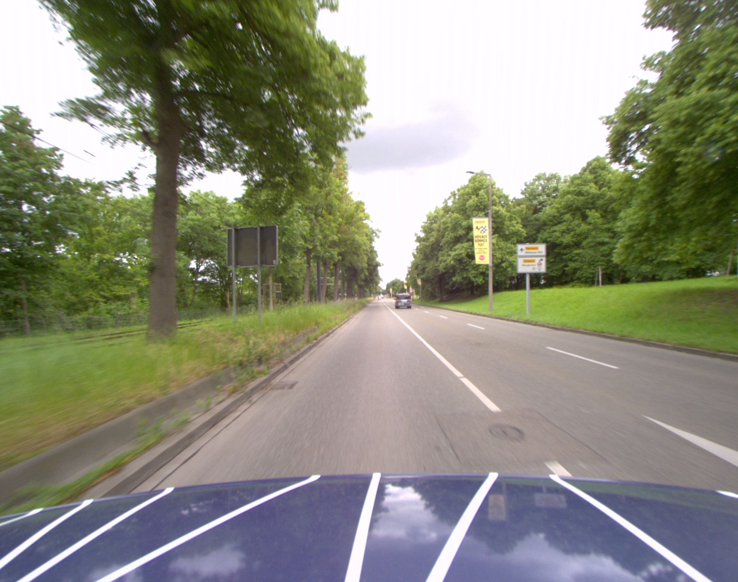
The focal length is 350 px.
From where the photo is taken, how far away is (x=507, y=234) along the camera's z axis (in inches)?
1778

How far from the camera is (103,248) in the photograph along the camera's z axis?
2902cm

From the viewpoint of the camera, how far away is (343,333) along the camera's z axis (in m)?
15.9

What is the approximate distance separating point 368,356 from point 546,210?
53.0 metres

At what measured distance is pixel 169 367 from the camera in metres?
5.20

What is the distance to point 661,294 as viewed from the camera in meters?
16.4

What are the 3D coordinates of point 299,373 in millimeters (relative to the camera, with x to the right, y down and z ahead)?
(-1526, 1869, 7748)

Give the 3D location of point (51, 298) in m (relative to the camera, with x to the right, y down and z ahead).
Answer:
(-21.66, 0.54, 24.27)

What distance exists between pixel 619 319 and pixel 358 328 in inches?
465

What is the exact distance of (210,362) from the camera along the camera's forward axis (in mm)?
5401

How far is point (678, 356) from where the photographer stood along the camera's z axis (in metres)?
8.36

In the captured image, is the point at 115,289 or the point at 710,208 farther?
the point at 115,289

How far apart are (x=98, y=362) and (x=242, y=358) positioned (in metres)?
2.24

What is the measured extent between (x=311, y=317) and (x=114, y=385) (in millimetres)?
10101

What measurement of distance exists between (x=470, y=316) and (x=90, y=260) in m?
29.8

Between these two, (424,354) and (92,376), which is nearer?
(92,376)

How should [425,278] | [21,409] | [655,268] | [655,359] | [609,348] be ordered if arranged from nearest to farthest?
[21,409]
[655,359]
[609,348]
[655,268]
[425,278]

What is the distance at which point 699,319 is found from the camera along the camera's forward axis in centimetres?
1172

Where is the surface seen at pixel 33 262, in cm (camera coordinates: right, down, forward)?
(-1732, -145, 1842)

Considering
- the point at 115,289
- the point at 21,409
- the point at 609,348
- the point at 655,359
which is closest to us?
the point at 21,409

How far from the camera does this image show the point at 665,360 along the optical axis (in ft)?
25.7

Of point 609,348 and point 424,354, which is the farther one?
point 609,348

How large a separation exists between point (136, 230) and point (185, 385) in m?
31.2
